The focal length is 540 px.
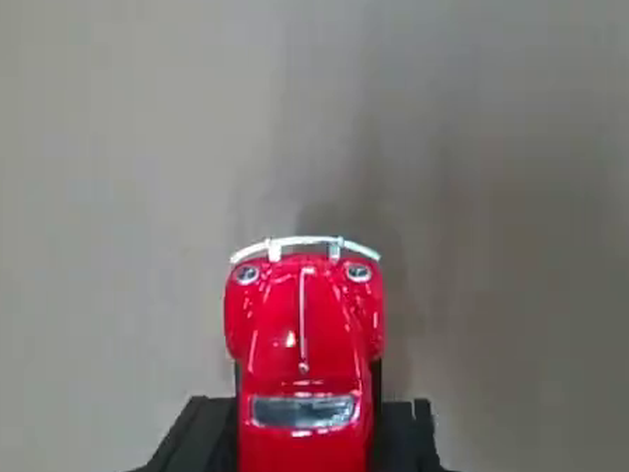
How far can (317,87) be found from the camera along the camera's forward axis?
0.713 feet

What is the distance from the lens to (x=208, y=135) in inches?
8.79

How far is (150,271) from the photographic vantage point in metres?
0.228

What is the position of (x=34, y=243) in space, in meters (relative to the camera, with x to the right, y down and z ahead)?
(-0.118, 0.003, 0.233)

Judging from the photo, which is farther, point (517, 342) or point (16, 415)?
point (16, 415)

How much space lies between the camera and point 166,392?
0.228 meters

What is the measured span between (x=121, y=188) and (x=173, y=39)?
6.4 centimetres

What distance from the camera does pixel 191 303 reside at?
8.89 inches

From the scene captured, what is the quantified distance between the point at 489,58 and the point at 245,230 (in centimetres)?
11.7

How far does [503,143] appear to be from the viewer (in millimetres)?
209

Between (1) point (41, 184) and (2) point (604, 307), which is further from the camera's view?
(1) point (41, 184)

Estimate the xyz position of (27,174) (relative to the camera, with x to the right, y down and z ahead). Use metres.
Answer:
(-0.120, -0.026, 0.233)

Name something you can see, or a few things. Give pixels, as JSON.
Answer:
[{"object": "red toy car", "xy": [303, 402]}]

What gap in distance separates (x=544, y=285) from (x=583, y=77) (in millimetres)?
82

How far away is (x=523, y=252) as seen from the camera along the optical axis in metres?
0.209

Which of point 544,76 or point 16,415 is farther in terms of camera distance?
point 16,415

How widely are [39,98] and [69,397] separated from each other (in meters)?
0.126

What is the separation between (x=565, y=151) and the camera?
0.206m
